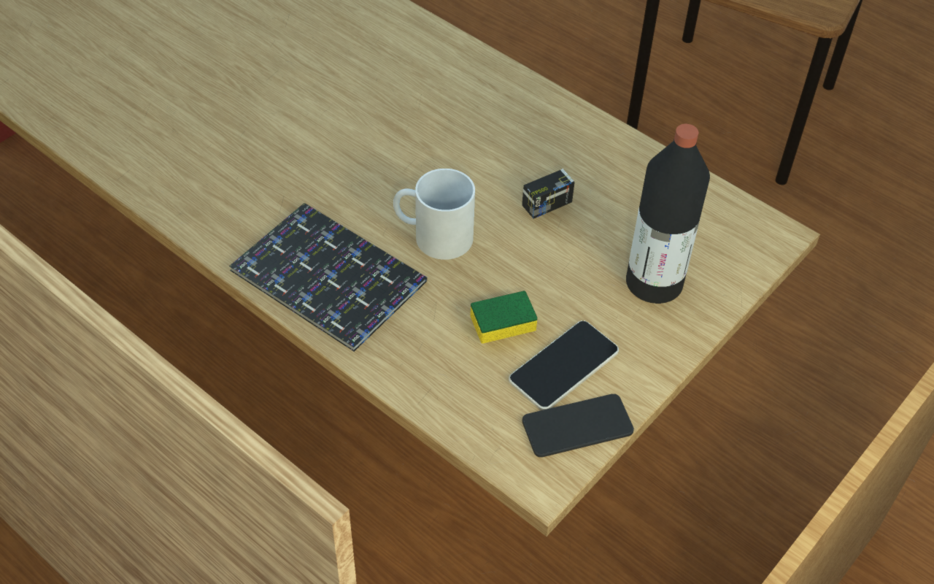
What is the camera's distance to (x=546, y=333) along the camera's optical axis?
1821 mm

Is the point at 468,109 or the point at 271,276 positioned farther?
the point at 468,109

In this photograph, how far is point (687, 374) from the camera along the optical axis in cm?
177.9

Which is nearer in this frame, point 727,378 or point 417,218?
point 417,218

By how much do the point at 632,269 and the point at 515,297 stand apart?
181 millimetres

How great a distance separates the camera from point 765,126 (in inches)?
119.00

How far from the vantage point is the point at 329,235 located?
75.56 inches

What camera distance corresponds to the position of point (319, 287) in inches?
72.93

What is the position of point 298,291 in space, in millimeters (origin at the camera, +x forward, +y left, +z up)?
(1846, 252, 1)

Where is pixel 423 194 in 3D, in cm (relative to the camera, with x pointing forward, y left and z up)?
(189.7, 6.7, 15.0)

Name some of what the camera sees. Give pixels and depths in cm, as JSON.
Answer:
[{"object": "mug", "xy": [441, 225], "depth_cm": 184.7}, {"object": "sponge", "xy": [503, 317], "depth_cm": 179.8}]

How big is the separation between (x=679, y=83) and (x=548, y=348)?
4.974ft

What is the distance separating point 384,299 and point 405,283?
4.3 centimetres

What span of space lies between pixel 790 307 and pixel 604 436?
1.10 m

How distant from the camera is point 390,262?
1887mm

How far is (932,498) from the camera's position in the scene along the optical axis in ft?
7.77

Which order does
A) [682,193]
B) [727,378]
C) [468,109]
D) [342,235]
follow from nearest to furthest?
[682,193], [342,235], [468,109], [727,378]

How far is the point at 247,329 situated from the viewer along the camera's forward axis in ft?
8.49
